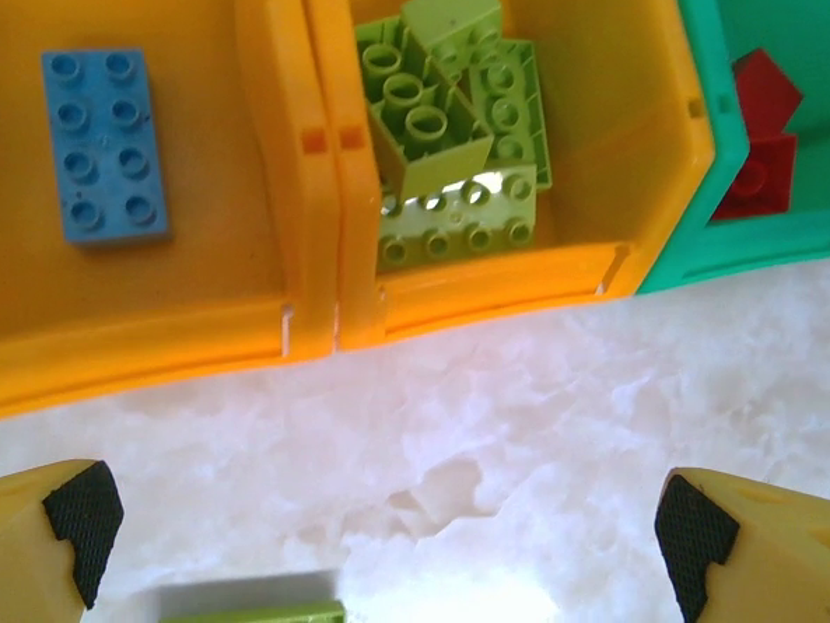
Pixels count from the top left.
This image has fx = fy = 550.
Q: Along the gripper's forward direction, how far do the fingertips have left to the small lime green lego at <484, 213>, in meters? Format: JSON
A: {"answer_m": 0.124}
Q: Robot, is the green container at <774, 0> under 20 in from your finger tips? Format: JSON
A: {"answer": true}
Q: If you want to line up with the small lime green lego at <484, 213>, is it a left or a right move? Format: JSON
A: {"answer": "right"}
